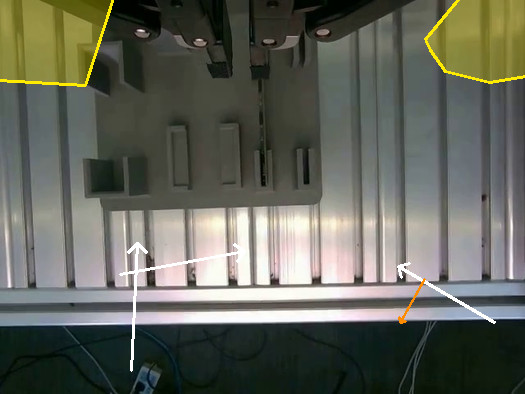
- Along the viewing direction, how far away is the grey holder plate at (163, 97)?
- Approximately 0.297 m.
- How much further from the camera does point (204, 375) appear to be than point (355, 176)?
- Approximately 0.850 m.
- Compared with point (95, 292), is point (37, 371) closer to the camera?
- No.
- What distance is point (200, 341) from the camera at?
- Approximately 1.153 m.
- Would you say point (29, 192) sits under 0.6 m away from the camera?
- Yes.
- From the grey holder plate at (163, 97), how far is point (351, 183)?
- Approximately 0.190 m.
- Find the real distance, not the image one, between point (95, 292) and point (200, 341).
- Approximately 0.946 m.
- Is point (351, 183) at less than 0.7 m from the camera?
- Yes.
